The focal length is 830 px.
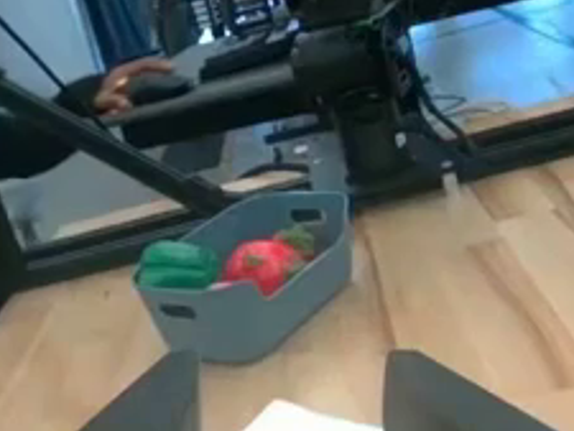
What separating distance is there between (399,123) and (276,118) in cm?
43.8

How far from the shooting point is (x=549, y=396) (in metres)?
0.416

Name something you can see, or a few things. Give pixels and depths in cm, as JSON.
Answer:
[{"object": "tupperware", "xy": [246, 297], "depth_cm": 50.8}]

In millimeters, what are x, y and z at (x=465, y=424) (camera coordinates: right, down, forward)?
(18, 21, 84)

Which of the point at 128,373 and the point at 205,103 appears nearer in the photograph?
the point at 128,373

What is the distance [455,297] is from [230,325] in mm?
145

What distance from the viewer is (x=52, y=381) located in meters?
0.575

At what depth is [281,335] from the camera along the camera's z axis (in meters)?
0.529

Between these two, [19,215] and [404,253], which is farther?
[19,215]

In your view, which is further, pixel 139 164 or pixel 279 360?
pixel 139 164

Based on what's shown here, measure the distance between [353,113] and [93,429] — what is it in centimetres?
66.3

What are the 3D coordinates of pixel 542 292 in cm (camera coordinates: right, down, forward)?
(15.4, 4.7, 51.8)

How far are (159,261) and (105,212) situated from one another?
370 millimetres

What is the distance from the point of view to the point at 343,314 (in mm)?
555

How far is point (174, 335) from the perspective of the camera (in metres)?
0.553

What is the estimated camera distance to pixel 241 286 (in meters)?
0.505

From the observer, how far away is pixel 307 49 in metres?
0.704

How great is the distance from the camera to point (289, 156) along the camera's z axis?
93.0 cm
